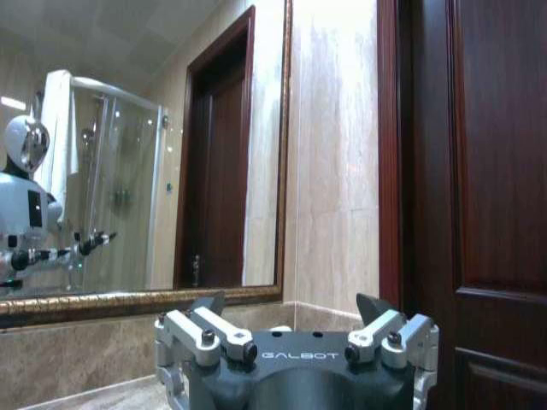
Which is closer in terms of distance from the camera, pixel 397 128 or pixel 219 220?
pixel 397 128

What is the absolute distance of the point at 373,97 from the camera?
99.7 cm

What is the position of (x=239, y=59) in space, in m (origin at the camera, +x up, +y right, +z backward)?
(0.621, -0.203, -1.552)

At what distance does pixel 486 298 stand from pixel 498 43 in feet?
1.874

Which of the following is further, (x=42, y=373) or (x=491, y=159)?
(x=491, y=159)

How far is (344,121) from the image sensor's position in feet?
3.514

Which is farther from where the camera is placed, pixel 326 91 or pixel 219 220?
pixel 219 220

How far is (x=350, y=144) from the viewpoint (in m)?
1.039

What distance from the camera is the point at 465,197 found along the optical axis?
84.7 cm

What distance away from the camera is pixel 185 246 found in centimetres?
168.4

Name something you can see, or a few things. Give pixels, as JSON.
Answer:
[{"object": "mirror", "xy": [145, 171]}]

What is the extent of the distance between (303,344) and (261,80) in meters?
1.354

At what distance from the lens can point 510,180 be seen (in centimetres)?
78.2

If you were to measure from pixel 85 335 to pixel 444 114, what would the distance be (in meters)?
1.108

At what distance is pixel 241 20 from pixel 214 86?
1.087 ft

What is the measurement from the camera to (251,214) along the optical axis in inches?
51.41

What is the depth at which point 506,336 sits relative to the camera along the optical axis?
744mm

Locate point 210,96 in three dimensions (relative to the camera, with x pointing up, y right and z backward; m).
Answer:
(0.519, -0.404, -1.723)
